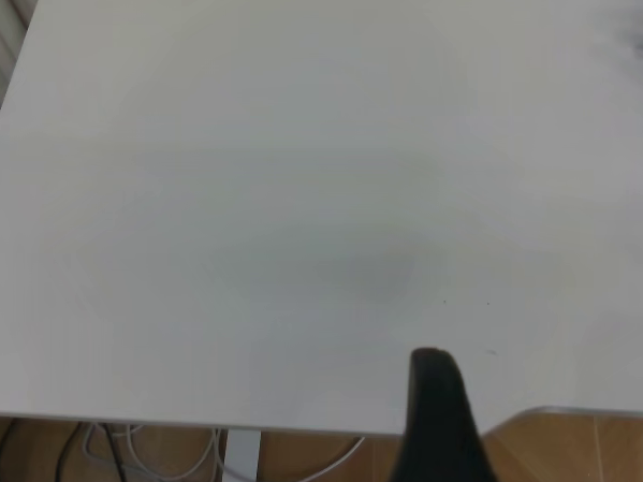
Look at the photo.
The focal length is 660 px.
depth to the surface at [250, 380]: 478 mm.
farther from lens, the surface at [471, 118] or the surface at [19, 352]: The surface at [471, 118].
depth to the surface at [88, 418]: 471 mm.
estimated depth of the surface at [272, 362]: 484 mm.
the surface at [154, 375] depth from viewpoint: 483 mm.
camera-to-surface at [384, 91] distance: 584 mm.
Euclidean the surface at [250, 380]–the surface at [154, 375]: 71 mm.
